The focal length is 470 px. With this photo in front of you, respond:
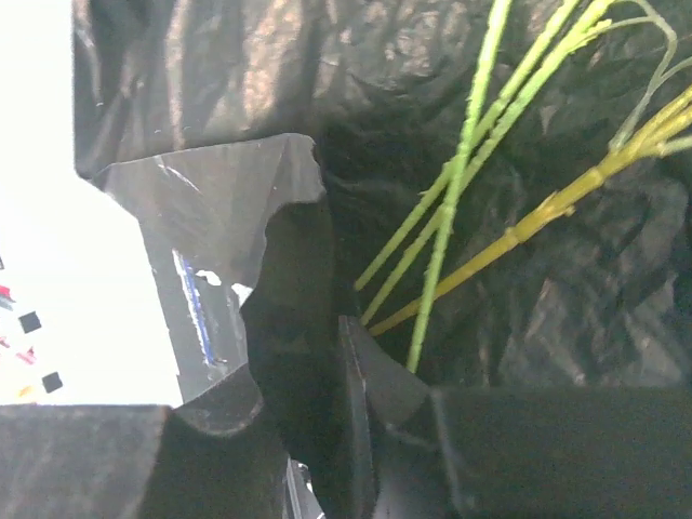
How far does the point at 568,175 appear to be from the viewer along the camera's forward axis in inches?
7.10

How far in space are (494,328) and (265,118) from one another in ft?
0.53

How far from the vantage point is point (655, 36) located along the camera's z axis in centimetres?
14.9

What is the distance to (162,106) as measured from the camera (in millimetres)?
260

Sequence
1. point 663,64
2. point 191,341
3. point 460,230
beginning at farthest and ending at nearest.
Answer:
point 191,341 > point 460,230 > point 663,64

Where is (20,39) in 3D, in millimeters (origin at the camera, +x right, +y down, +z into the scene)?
(-308, -208, 428)

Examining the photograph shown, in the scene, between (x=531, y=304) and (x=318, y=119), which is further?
(x=318, y=119)

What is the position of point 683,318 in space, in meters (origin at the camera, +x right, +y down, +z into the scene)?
(0.118, 0.021, 0.168)

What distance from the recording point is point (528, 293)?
0.21m

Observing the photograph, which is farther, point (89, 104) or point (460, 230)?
point (89, 104)

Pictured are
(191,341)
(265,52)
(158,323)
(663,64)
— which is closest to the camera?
(663,64)

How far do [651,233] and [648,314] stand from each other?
0.105 ft

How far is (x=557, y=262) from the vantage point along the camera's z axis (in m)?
0.20

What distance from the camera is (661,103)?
0.503ft

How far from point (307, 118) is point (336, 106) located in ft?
0.07

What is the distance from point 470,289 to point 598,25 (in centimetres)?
11.8

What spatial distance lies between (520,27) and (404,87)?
5.4 cm

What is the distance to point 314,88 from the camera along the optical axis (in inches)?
9.55

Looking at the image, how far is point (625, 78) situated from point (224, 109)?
0.19m

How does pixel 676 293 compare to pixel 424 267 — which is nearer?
pixel 676 293

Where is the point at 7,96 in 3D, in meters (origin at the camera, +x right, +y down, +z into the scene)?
(-0.371, -0.178, 0.494)

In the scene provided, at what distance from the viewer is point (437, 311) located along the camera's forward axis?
9.56 inches

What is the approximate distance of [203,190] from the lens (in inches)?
9.75
